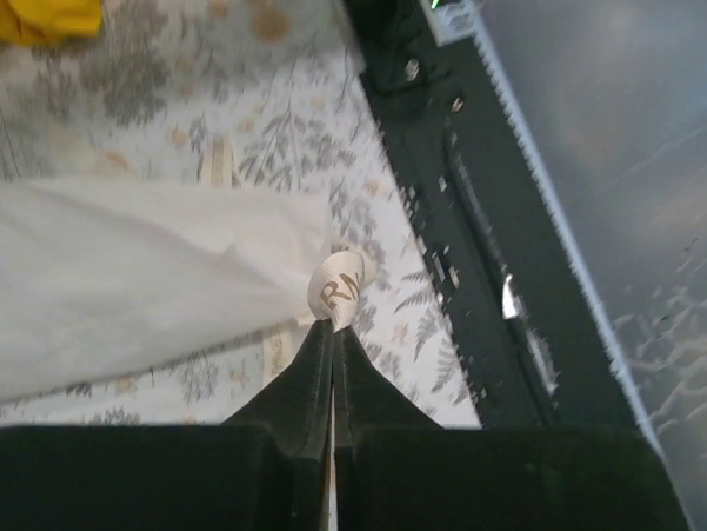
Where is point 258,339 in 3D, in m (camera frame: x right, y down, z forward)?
(-0.080, 0.062, 0.420)

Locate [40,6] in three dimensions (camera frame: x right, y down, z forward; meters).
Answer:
(-0.267, -0.220, 0.422)

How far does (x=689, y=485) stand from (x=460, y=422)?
18.3 cm

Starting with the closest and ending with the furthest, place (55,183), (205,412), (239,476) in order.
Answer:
1. (239,476)
2. (55,183)
3. (205,412)

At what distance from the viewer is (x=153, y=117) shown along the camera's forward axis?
466mm

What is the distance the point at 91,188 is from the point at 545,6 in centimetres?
44.4

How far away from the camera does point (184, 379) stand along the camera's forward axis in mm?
412

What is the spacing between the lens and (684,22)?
1.610ft

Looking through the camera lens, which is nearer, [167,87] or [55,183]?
[55,183]

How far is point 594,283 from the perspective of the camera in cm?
43.1

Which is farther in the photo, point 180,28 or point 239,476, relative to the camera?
point 180,28

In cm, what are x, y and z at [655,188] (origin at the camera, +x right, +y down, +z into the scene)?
(26.7, -6.8, 45.0)

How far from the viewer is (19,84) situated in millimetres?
471

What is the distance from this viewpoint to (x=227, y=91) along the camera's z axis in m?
0.472

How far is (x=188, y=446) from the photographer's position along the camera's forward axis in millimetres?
32

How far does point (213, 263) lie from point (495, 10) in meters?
0.370

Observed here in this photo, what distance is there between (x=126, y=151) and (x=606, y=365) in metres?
0.457

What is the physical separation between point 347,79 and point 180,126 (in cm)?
16.2

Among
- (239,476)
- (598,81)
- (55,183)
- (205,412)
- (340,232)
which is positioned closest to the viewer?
(239,476)

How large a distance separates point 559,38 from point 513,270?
0.773 ft

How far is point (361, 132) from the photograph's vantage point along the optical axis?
0.464m

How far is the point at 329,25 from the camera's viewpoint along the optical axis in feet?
1.603

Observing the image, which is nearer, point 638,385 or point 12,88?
point 638,385
